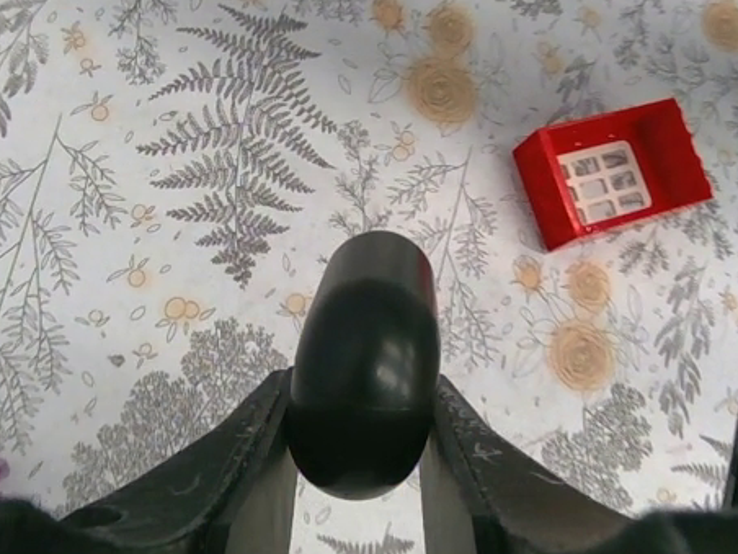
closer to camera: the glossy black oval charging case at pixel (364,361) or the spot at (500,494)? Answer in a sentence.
Between the glossy black oval charging case at pixel (364,361) and the spot at (500,494), the one more in the foreground is the spot at (500,494).

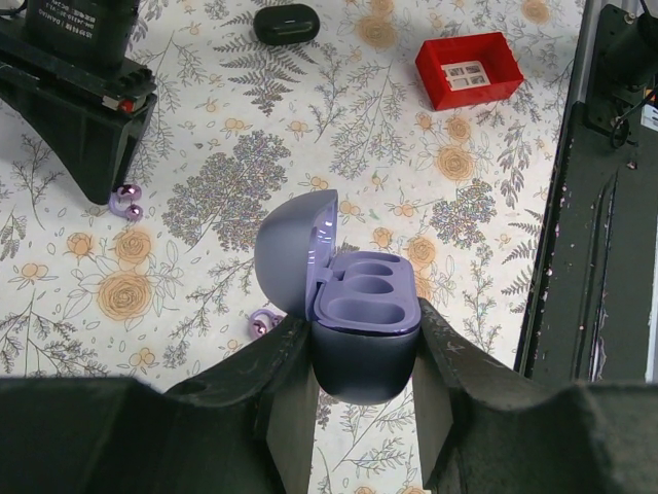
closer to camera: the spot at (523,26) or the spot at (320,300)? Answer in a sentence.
Between the spot at (523,26) and the spot at (320,300), the one more in the foreground is the spot at (320,300).

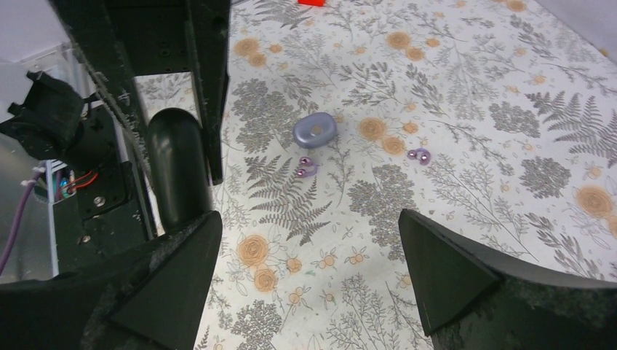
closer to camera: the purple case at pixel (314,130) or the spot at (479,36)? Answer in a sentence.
Between the purple case at pixel (314,130) and the spot at (479,36), the one more in the foreground is the purple case at pixel (314,130).

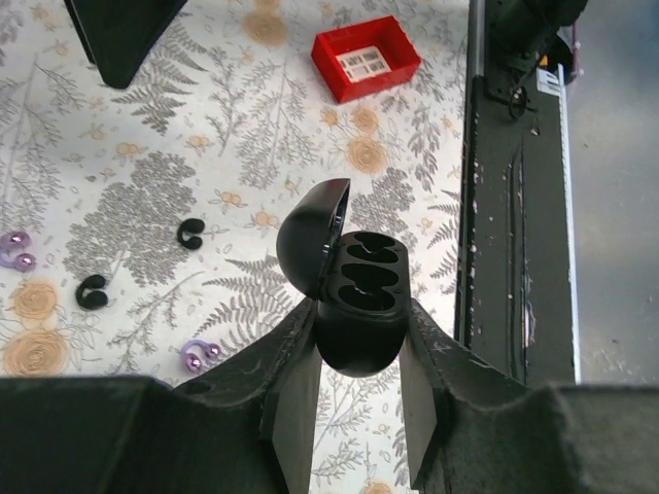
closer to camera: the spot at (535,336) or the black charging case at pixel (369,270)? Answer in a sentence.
Between the spot at (535,336) and the black charging case at pixel (369,270), the one more in the foreground is the black charging case at pixel (369,270).

